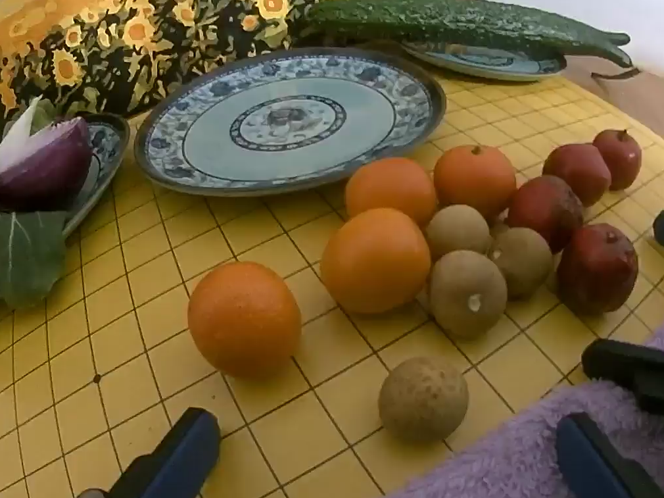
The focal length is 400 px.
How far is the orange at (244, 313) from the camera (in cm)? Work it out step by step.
Physical size ≈ 3.2 cm
Edges: (244, 262), (244, 377)
Size in pixels = 377 - 262 = 115 px
Depth = focal length × physical size / size in pixels = 400 × 3.2 / 115 = 11.1 cm
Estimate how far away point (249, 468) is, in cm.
10.6
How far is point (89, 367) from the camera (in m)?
0.12
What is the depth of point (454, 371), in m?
0.10
